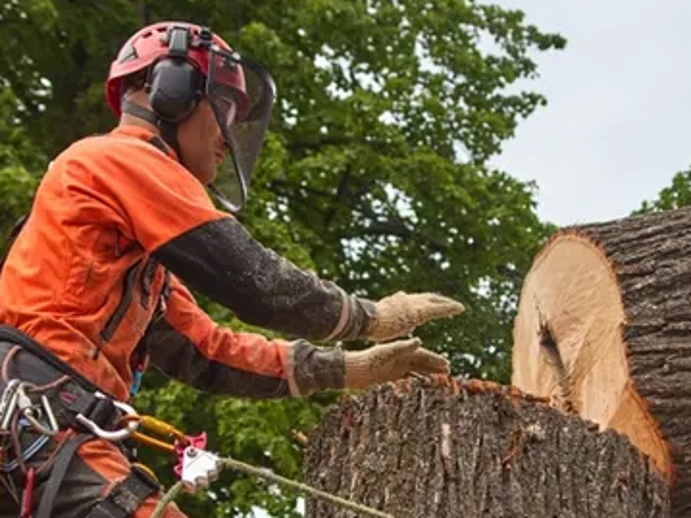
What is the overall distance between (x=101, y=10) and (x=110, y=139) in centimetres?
718

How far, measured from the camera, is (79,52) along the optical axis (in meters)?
11.1

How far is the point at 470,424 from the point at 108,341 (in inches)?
34.3

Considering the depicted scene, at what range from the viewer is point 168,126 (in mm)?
3642

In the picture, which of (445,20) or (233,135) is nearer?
(233,135)

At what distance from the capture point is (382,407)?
370 cm

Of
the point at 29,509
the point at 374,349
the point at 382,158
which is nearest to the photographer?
the point at 29,509

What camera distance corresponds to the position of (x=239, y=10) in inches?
430

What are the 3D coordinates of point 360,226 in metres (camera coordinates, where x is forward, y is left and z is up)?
(10.96, -0.11, 0.24)

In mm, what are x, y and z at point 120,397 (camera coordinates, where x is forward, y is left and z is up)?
(3515, 512, -316)

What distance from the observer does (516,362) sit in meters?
4.91

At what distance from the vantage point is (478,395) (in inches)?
144

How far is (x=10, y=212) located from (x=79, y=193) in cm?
590

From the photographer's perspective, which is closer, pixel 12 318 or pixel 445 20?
pixel 12 318

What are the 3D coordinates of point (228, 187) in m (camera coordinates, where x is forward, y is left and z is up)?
(4.01, 0.31, 0.19)

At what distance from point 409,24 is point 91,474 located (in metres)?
8.16

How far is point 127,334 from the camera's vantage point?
352 centimetres

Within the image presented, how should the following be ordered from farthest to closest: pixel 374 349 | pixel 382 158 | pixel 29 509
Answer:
pixel 382 158
pixel 374 349
pixel 29 509

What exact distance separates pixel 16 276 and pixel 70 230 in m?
0.17

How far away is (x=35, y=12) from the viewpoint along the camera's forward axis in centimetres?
949

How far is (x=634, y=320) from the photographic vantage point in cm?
418

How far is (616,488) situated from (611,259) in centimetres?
79

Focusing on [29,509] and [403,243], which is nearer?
[29,509]
